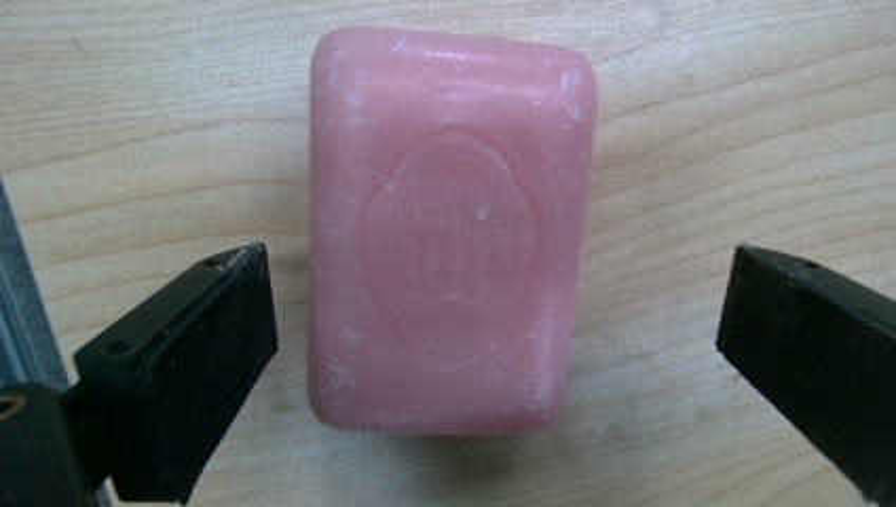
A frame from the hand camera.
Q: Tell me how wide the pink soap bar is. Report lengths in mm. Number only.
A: 48
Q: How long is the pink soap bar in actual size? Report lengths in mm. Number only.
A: 72
